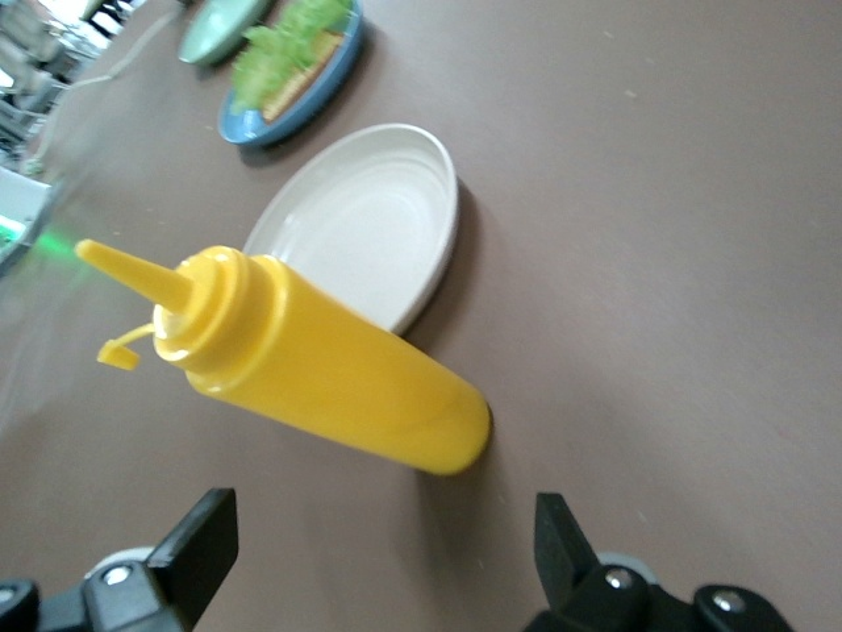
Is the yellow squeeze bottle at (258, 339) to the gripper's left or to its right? left
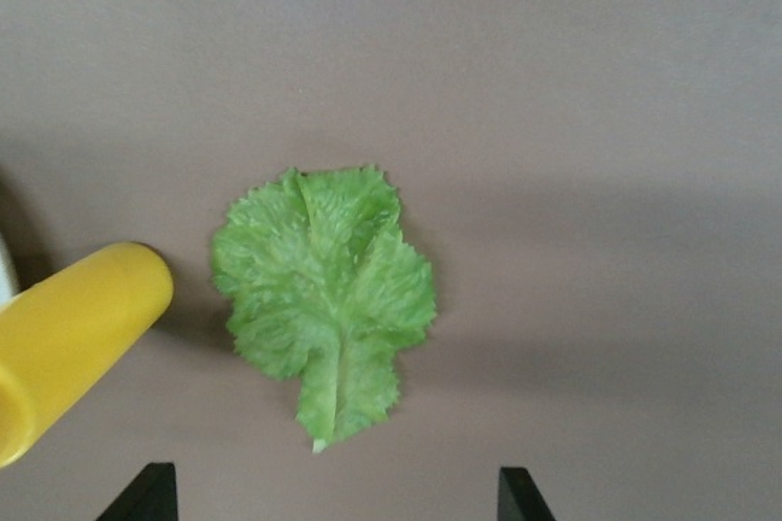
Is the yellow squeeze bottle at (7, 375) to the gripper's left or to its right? left
